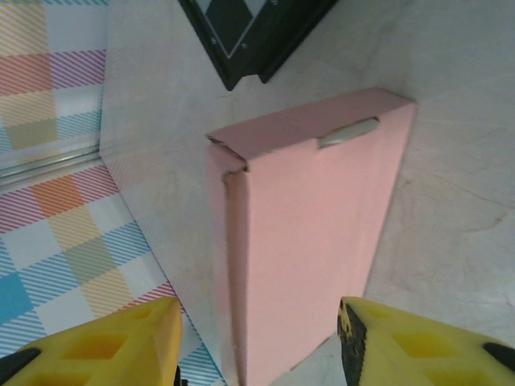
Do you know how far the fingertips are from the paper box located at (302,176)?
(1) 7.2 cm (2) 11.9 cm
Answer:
(1)
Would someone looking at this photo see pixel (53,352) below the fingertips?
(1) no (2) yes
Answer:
(2)
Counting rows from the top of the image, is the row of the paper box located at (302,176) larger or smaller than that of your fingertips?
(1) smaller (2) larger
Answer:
(1)
